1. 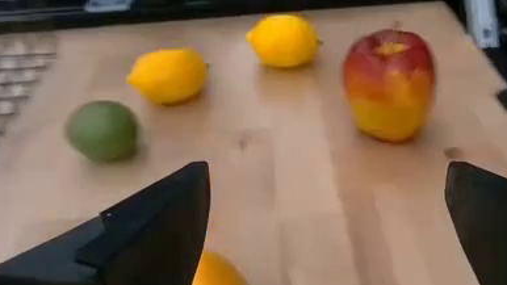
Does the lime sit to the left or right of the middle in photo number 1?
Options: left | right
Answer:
left
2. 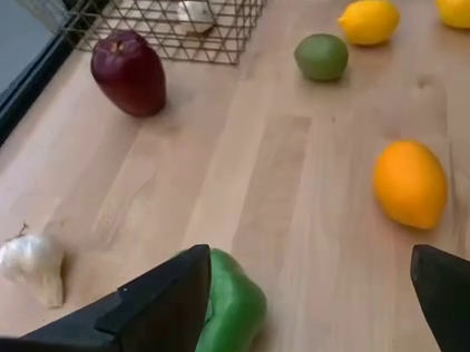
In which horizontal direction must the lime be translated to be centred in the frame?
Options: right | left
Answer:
left
